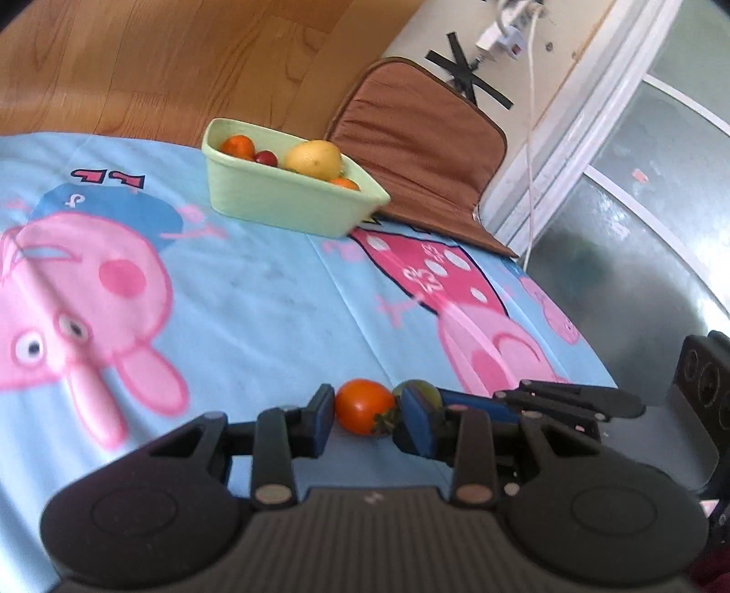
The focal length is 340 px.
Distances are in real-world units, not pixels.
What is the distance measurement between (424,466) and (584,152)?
26.68 inches

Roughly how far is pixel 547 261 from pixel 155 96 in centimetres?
75.1

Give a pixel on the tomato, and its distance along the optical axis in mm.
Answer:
(364, 406), 149 mm

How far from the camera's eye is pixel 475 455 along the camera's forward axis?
7.8cm

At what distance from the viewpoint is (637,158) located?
17.90 inches

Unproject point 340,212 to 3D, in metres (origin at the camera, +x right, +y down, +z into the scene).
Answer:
(-0.028, -0.086, 0.278)

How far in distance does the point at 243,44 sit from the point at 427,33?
0.277 metres

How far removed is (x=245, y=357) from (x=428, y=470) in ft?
0.371

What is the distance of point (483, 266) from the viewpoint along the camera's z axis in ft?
1.517

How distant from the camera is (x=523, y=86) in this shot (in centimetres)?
52.0

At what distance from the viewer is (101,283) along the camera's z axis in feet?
0.471

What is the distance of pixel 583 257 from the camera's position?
57.7cm

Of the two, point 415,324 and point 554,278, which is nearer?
point 415,324

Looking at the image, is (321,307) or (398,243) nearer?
(321,307)

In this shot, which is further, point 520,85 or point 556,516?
point 520,85

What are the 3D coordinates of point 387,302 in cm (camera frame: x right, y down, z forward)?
(1.1, -0.9, 26.4)

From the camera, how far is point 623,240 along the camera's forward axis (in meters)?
0.500

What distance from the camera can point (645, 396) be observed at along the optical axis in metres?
0.463
